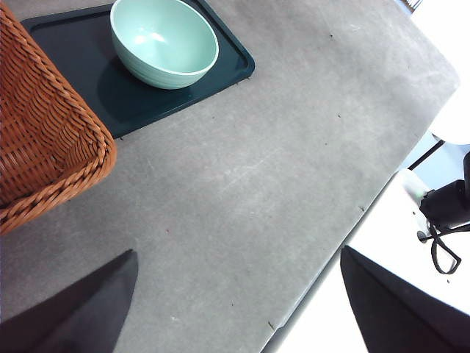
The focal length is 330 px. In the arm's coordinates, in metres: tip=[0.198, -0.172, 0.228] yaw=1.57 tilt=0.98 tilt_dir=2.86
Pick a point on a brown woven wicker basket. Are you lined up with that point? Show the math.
Brown woven wicker basket: pixel (57, 150)
Spot straight below the gripper: (149, 335)
Offset right in the image ~ -0.108 m
Offset up in the image ~ 0.144 m
Image right, in the arm's axes = (cos(yaw), sin(yaw)) = (cos(1.57), sin(1.57)) = (0.001, 1.000)
Image up, in the arm's axes = (-sin(yaw), cos(yaw)) = (-1.000, 0.001)
Move = offset right * image right + offset up * image up = -0.108 * (0.001, 1.000) + 0.144 * (-1.000, 0.001) = (-0.144, -0.108) m
New position = tip + move = (0.198, -0.172) + (-0.144, -0.108) = (0.054, -0.280) m
Distance to move = sqrt((-0.144)**2 + (-0.108)**2) = 0.180 m
Lined up (within 0.02 m)? 0.180 >= 0.02, so no
